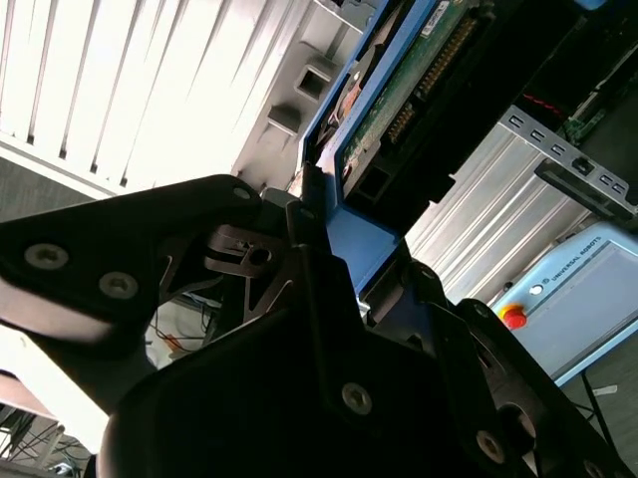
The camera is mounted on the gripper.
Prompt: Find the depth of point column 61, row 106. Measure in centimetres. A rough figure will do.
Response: 47cm

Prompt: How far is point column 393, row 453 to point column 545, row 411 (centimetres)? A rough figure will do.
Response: 5cm

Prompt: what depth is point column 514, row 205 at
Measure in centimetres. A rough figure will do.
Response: 52cm

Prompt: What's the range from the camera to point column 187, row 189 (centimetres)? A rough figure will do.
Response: 10cm

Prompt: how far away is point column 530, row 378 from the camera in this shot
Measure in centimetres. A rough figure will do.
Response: 10cm

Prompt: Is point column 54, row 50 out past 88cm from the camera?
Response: No

